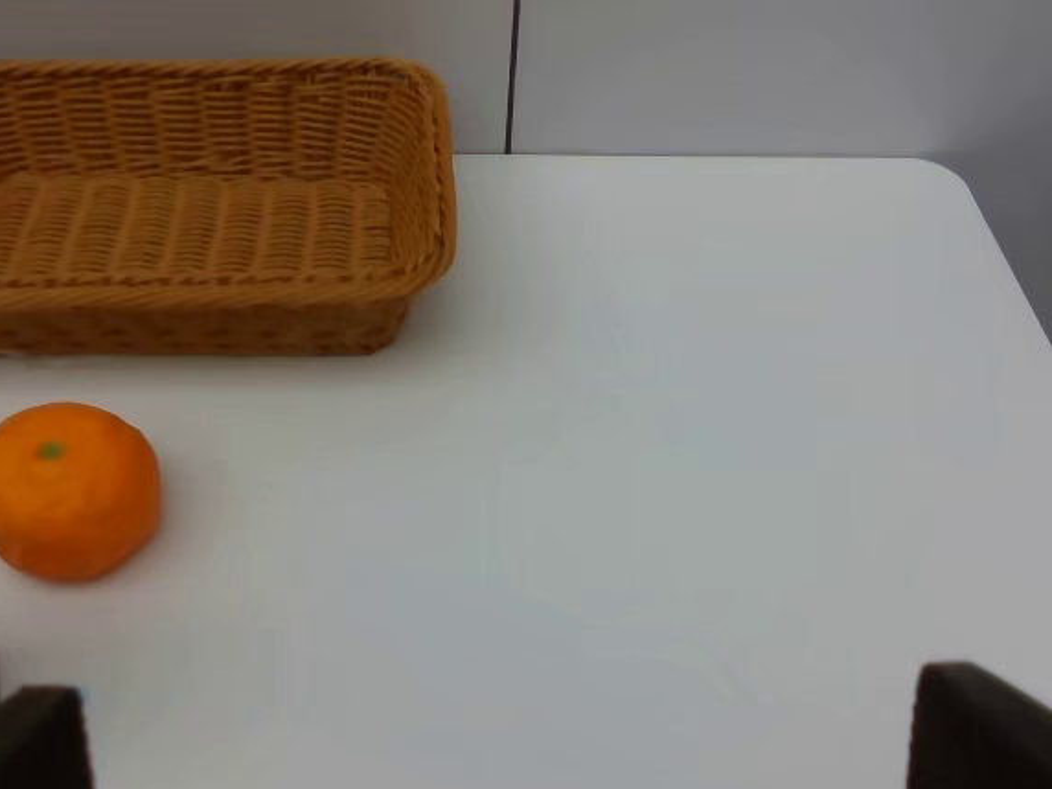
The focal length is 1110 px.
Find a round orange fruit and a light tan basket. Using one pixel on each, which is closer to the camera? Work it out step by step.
Round orange fruit: at (65, 479), depth ~ 42.8 cm
Light tan basket: at (72, 206), depth ~ 60.4 cm
Depths: 42.8 < 60.4
Closer: round orange fruit
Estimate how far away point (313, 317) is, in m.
0.51
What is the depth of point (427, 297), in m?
0.58
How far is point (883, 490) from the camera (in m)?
0.50
